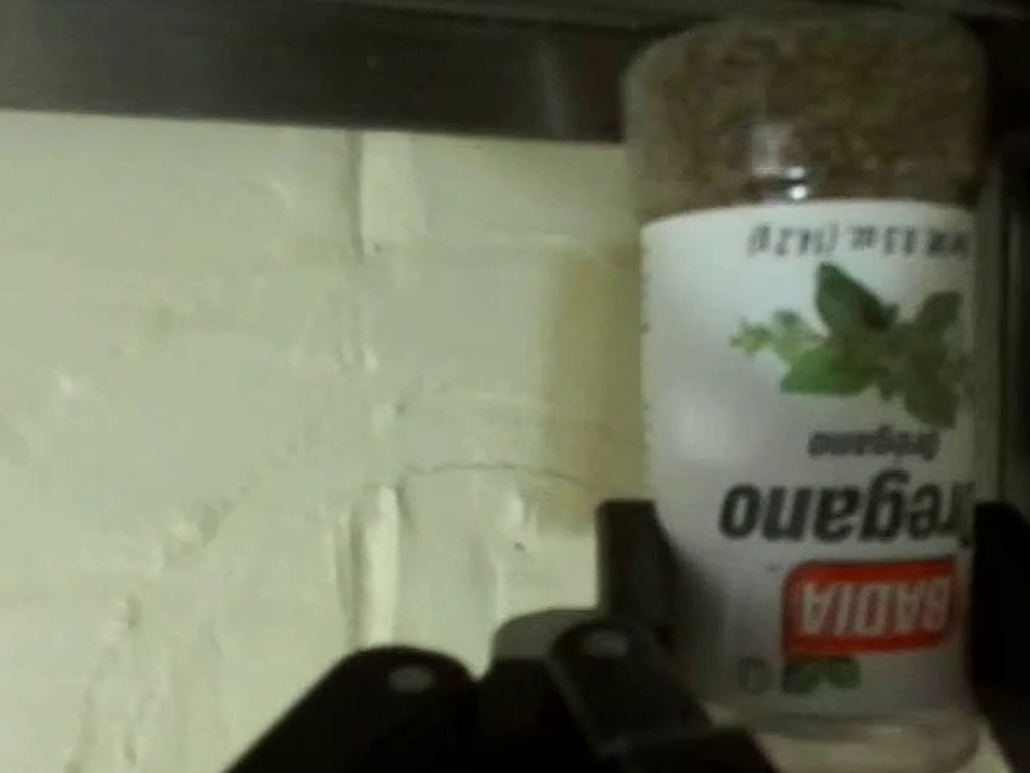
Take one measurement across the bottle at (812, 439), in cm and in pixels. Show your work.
True span ≈ 3.7 cm
Opposite edges: (650, 437), (975, 442)
Span in the image = √((975 − 650)² + (442 − 437)²) = 325 px
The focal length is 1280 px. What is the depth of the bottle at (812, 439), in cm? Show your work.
Distance = focal length × true span / span in the image = 1280 × 3.7 / 325 = 14.6 cm
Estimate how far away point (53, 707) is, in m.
0.17
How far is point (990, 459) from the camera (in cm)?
21.2
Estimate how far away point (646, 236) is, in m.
0.16
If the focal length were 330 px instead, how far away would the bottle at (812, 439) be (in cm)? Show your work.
Distance = focal length × true span / span in the image = 330 × 3.7 / 325 = 3.8 cm
